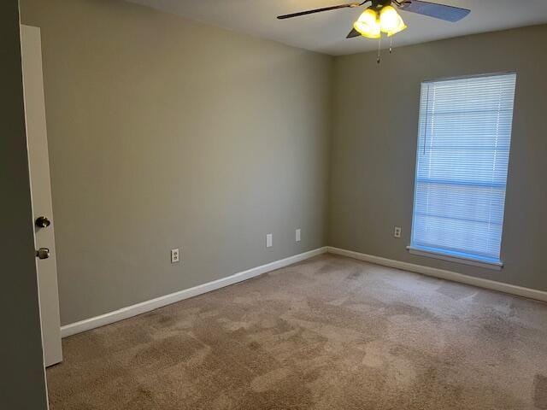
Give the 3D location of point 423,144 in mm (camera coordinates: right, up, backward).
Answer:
(1553, 624, -4188)

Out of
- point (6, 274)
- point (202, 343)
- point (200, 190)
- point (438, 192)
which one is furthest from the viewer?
point (438, 192)

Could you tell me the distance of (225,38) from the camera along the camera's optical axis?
354 cm

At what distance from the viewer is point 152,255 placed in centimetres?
325

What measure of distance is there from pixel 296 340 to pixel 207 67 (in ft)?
7.58

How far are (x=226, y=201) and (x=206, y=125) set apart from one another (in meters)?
0.72

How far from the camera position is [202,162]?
11.5ft

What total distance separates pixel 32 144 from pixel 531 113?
379 cm

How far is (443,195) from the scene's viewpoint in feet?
13.5

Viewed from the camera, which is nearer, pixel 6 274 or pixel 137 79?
pixel 6 274

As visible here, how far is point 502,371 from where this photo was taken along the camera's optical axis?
2439 mm

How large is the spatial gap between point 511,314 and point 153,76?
3392 millimetres

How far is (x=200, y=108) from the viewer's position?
3.42m

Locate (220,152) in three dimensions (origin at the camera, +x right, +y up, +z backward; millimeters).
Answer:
(-471, 471, -3627)

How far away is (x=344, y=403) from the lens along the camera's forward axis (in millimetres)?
2123

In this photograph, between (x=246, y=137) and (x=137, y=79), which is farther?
(x=246, y=137)

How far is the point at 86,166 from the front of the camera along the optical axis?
2.79 m

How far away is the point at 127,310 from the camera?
10.2 feet

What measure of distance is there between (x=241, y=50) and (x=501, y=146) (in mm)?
2524

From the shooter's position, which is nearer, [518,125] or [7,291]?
[7,291]

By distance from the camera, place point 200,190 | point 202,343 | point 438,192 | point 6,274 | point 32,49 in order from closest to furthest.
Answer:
1. point 6,274
2. point 32,49
3. point 202,343
4. point 200,190
5. point 438,192

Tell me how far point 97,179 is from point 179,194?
0.69m

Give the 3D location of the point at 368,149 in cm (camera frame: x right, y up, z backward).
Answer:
(107, 63, -456)
